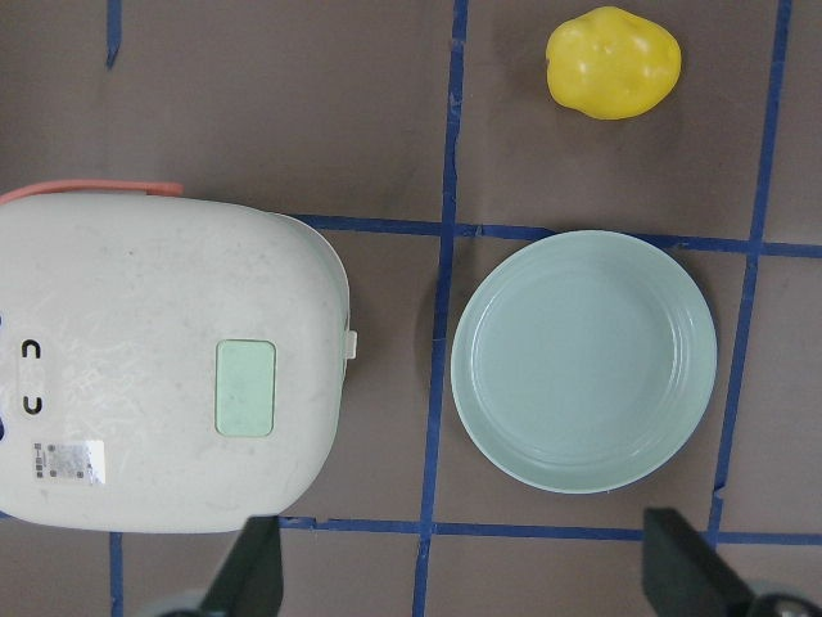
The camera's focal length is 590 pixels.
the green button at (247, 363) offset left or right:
Left by 8.8 centimeters
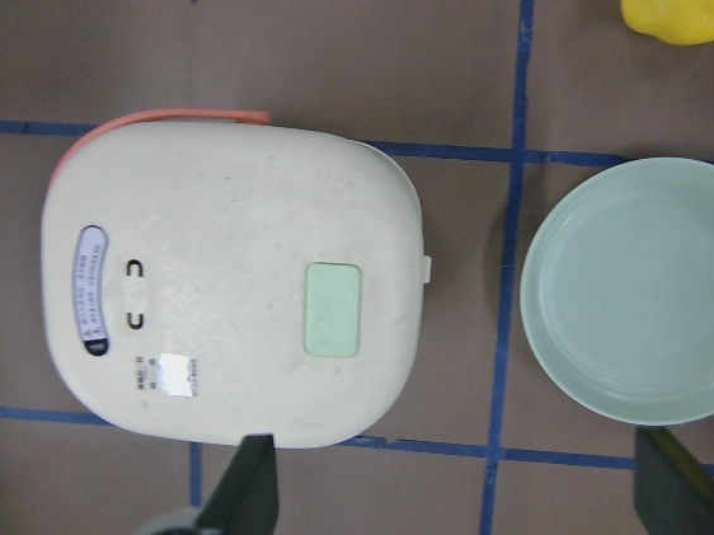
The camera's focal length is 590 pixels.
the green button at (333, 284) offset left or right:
Left by 4.7 centimeters
